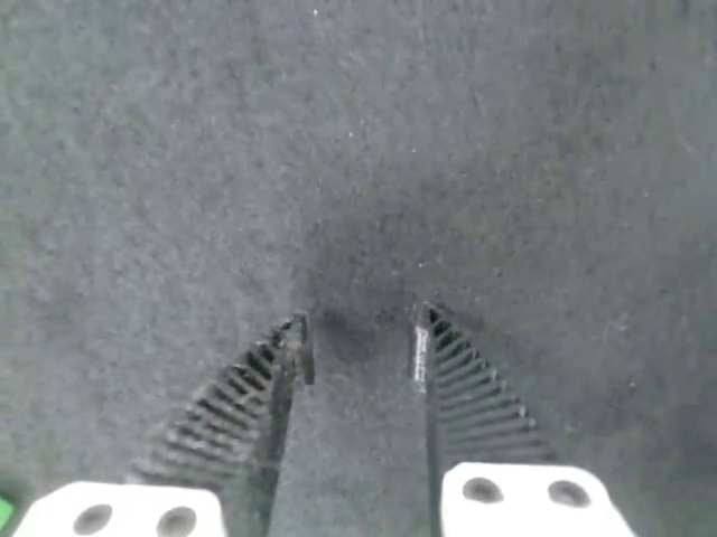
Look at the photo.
I'm trying to tell which is farther from the camera, the point at (283, 404) or the point at (138, 332).

point at (138, 332)

I'm trying to tell which is farther from the camera, the point at (559, 490) or the point at (224, 150).

point at (224, 150)

What distance separates the point at (694, 242) from the camera, in centimetres? Roughly is fine. Number only.

13

Can you estimate how far the point at (559, 490) is from the point at (694, 242), in centimetres? Roughly is fine. Number only.

8

does the camera sit more than 20 centimetres from the point at (258, 129)

no

How far is the point at (138, 332) away from the point at (21, 290), in centimetres? Roughly is fine. Number only.

3

What's the range from the camera to the point at (21, 290), in centimetres? Roughly is fine. Number only.

12

